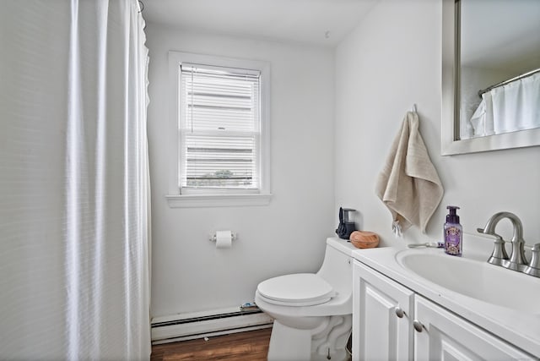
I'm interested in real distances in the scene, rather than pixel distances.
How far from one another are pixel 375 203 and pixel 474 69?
0.86 meters

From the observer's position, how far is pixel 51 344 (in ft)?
1.82

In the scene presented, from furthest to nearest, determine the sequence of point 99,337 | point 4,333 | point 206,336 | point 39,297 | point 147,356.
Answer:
point 206,336, point 147,356, point 99,337, point 39,297, point 4,333

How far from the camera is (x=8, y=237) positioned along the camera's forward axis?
459mm

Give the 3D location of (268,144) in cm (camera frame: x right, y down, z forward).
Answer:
(-1, -28, 202)

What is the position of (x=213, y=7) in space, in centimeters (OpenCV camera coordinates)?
(-36, -111, 165)

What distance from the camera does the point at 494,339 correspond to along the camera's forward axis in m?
0.58

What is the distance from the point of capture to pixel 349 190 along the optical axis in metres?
1.94

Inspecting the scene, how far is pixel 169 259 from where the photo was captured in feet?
6.07

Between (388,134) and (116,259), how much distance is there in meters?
1.50

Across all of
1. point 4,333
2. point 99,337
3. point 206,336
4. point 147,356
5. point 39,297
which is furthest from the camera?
point 206,336

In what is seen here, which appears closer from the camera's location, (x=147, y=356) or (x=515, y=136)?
(x=515, y=136)

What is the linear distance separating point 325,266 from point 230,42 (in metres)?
1.81

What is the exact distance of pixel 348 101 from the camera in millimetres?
1954

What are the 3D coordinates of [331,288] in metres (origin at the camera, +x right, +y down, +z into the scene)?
(0.37, 0.66, 1.57)

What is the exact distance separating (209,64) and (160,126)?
0.58 m

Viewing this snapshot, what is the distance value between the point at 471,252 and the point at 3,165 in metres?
1.46

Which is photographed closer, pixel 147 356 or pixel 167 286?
pixel 147 356

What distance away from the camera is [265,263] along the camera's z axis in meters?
2.03

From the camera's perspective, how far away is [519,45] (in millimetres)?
902

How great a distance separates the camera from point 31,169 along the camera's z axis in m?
0.52

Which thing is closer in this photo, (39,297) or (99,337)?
(39,297)

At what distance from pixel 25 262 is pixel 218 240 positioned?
1.39m
